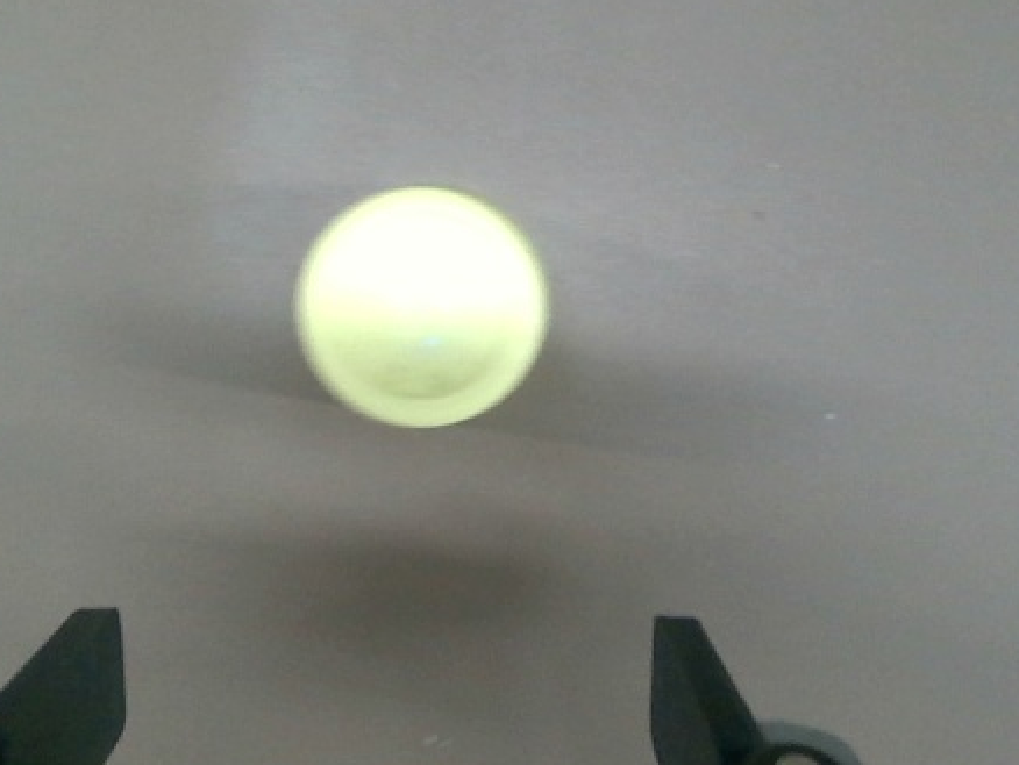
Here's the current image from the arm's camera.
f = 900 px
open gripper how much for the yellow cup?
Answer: 60mm
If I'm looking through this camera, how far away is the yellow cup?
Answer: Maybe 206mm.
